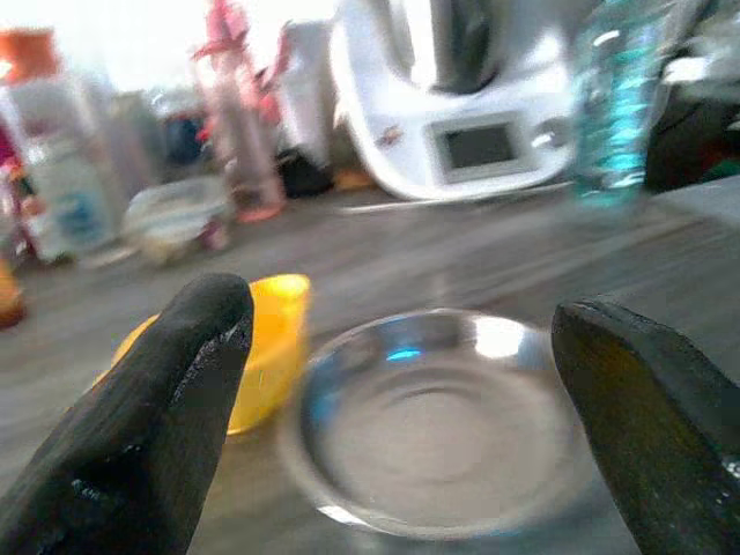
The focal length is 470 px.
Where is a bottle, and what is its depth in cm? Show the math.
Pixel: (618, 60)
Edges: (578, 94), (652, 106)
Span in pixels = sqrt((652 - 578)^2 + (106 - 94)^2) = 75 px
Real span: about 7.4 cm
Depth = focal length * real span / span in pixels = 470 * 7.4 / 75 = 46.4 cm
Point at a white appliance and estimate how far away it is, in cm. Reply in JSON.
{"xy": [437, 135], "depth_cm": 56.2}
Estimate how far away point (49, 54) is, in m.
0.470
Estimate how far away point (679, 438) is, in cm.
6.5
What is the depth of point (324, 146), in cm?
68.9
